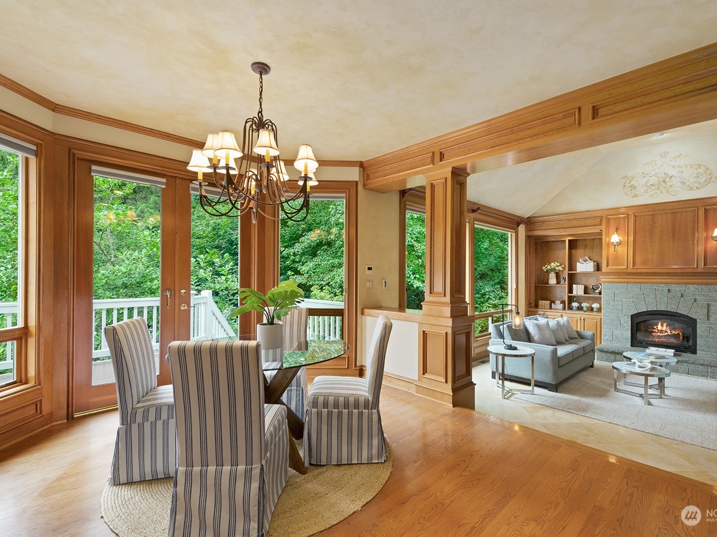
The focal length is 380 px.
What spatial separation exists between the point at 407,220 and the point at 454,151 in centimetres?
281

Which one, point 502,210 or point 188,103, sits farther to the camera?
point 502,210

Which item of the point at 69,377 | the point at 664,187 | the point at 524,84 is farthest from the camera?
the point at 664,187

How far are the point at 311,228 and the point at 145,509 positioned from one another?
329 cm

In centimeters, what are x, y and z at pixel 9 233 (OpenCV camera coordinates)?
(-265, -27, 300)

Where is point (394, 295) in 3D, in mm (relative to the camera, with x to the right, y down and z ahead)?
(482, 356, 4929)

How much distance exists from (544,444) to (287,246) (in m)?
3.34

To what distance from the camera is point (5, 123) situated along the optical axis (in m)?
2.82

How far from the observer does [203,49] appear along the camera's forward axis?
2347 millimetres

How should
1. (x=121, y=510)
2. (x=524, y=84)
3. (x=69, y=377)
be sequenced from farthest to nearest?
(x=69, y=377), (x=524, y=84), (x=121, y=510)

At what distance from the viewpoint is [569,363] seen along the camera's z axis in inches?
207

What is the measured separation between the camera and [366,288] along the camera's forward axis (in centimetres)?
463

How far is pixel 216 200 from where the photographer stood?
431 centimetres

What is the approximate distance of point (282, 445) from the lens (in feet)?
7.16

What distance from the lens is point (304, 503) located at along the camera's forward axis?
2067 mm

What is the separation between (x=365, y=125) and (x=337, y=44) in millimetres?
1232

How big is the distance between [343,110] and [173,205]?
201cm

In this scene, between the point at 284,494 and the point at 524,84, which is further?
the point at 524,84

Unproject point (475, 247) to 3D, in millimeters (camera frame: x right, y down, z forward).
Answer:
(2185, -383, 6937)

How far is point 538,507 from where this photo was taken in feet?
6.58

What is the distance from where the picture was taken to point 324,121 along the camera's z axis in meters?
3.42

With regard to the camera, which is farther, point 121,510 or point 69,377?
point 69,377

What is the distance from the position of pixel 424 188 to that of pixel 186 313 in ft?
11.1
